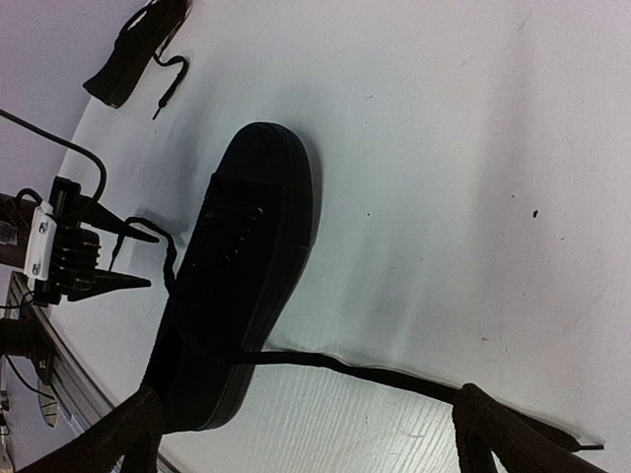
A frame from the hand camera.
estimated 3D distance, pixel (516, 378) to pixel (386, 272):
0.108 meters
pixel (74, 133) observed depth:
0.583 meters
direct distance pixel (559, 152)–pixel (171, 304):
0.299 meters
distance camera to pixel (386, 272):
0.217 meters
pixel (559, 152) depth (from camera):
0.177 meters
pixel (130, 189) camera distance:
0.385 meters
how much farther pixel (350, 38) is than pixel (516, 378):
0.115 meters
